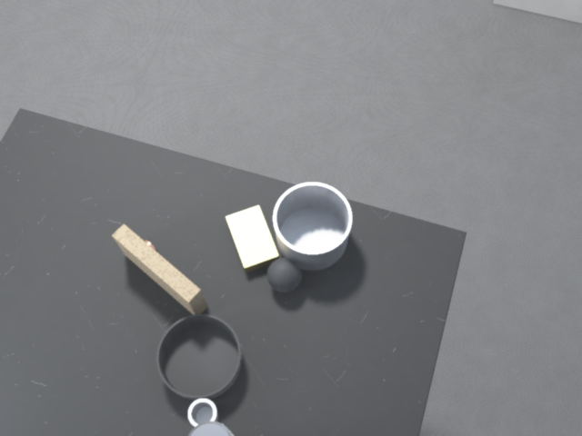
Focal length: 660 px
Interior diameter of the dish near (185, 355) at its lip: 12.4 centimeters
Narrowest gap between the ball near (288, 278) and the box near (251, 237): 0.9 centimeters
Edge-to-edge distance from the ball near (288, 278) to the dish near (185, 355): 9.5 centimeters
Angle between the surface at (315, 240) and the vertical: 90°
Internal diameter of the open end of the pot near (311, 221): 11.9 centimeters
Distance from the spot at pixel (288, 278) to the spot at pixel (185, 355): 20.6 centimeters
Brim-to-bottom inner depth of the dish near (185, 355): 3.5 centimeters
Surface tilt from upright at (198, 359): 90°
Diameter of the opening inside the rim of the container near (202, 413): 3.3 centimeters
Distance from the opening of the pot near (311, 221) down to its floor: 8.3 centimeters
